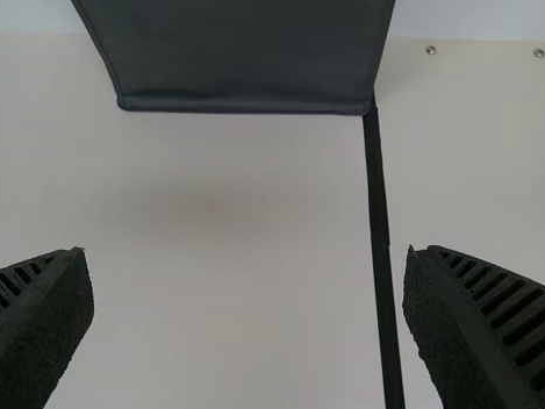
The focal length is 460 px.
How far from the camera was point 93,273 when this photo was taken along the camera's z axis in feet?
1.490

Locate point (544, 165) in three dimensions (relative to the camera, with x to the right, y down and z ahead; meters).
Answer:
(0.308, -0.044, 0.510)

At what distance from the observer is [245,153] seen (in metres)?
0.519

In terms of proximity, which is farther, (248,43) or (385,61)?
(385,61)

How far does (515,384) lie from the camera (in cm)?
6.8

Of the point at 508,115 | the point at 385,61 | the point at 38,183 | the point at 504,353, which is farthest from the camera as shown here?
the point at 385,61

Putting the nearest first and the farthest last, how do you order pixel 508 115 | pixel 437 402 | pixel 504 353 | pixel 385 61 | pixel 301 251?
1. pixel 504 353
2. pixel 437 402
3. pixel 301 251
4. pixel 508 115
5. pixel 385 61

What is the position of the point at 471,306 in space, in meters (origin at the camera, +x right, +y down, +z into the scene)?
(0.039, 0.020, 0.087)

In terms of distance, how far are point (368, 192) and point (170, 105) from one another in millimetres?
250

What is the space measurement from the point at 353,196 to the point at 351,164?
42mm

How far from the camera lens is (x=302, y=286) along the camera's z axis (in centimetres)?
44.7

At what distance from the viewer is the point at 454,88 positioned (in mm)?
561

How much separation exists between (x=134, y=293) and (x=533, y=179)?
0.446 meters

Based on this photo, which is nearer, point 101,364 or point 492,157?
point 101,364

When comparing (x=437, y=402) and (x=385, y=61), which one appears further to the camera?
(x=385, y=61)

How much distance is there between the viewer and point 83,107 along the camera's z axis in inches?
21.74

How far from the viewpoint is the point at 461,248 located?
46.5cm

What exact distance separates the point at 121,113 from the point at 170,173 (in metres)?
0.106

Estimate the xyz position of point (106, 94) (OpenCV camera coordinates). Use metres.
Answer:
(-0.200, -0.132, 0.561)

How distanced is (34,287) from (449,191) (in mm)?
470

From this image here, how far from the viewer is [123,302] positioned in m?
0.441

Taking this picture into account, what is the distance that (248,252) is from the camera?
18.26 inches

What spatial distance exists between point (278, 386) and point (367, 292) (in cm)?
12.5
